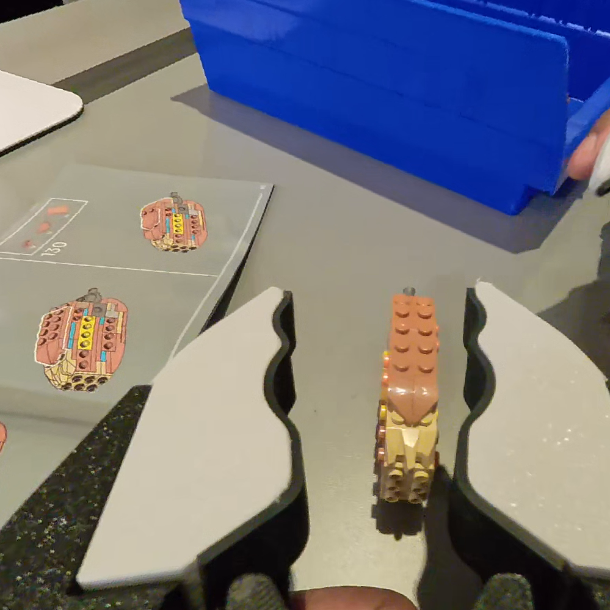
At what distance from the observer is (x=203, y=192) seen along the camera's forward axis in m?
0.313

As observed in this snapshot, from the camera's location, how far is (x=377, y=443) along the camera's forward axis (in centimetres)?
17.3

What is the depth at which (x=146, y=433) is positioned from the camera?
0.283 feet

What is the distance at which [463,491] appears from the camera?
0.223 feet

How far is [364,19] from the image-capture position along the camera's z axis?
26.7 centimetres

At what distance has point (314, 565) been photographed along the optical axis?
0.159 meters

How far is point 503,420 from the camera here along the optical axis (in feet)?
0.257

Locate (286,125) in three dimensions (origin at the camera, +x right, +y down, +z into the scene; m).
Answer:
(-0.008, -0.130, 0.372)

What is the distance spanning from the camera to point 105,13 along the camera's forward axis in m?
0.549

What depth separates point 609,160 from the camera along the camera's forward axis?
137 millimetres
